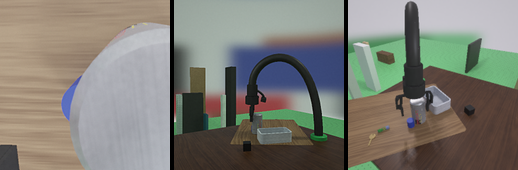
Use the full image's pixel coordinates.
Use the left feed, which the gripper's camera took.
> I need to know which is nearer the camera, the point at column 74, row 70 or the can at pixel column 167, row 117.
can at pixel column 167, row 117
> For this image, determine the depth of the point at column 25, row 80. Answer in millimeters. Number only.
216
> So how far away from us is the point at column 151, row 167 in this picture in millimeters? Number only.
82
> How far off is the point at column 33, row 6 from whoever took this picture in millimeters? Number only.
198
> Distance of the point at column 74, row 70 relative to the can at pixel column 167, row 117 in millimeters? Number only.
135
